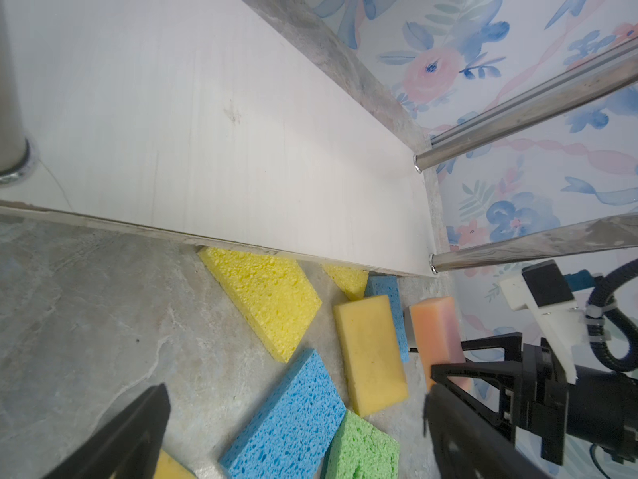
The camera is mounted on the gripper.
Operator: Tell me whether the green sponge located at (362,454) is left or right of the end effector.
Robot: Right
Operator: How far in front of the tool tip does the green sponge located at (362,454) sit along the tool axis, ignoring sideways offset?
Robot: 9.6 centimeters
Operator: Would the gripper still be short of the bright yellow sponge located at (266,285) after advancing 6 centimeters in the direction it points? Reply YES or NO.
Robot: YES
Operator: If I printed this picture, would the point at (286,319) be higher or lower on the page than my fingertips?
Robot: Higher
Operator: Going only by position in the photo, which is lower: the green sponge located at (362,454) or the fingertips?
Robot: The green sponge located at (362,454)
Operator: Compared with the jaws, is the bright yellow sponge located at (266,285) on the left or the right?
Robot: Left
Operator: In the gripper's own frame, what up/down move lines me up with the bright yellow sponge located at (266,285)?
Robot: Down: 5.4 centimeters
